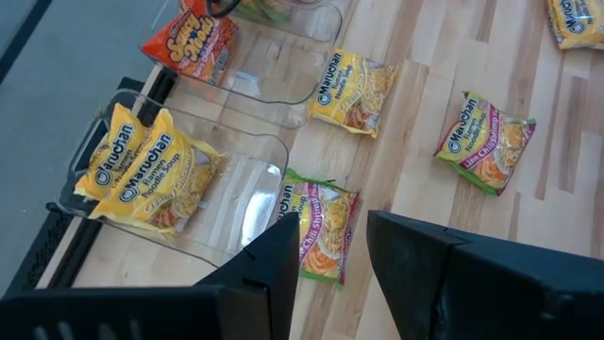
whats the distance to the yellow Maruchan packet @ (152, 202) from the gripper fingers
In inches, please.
13.7 inches.

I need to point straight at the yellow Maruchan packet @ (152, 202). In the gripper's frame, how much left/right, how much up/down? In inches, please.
8.1 inches left, 4.5 inches down.

